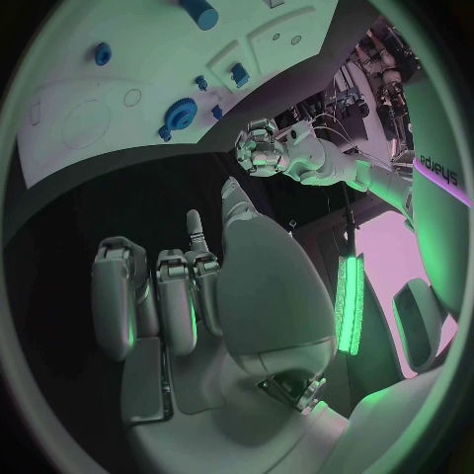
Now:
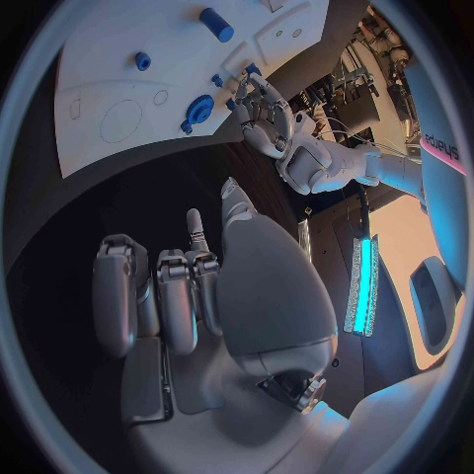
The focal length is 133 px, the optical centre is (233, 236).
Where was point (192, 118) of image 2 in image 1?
[170, 123]
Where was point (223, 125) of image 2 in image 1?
[209, 134]
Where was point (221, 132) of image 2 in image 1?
[206, 141]
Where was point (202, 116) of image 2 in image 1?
[183, 121]
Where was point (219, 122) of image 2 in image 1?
[204, 131]
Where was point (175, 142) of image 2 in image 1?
[152, 149]
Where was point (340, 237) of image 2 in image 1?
[324, 251]
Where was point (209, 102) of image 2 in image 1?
[192, 107]
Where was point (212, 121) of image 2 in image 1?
[195, 129]
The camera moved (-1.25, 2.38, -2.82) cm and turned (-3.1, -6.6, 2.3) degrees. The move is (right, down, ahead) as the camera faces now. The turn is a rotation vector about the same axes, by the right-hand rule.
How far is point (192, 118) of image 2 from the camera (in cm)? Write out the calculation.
In image 1: (170, 123)
Lens distortion: too large to triangulate
Depth by eye ≈ 21.4 cm
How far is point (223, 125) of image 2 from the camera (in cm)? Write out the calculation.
In image 1: (209, 134)
Lens distortion: too large to triangulate
Depth by eye ≈ 38.5 cm
